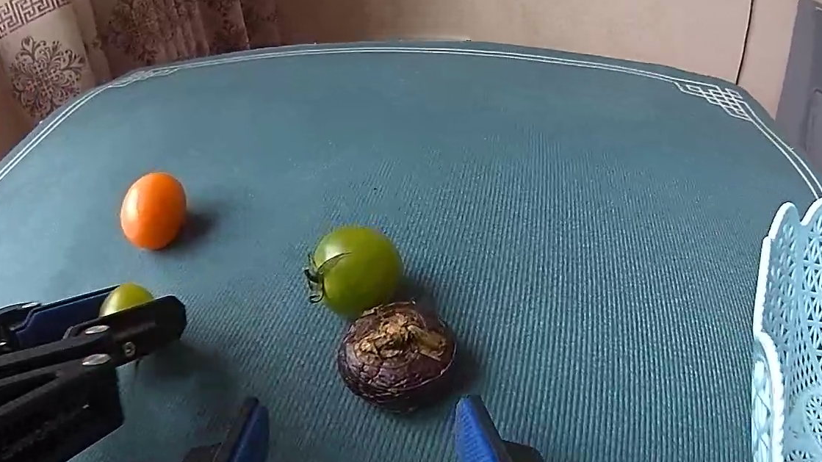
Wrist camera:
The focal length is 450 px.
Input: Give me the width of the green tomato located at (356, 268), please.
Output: Just about 34 millimeters.
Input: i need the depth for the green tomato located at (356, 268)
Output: The depth is 162 millimeters.
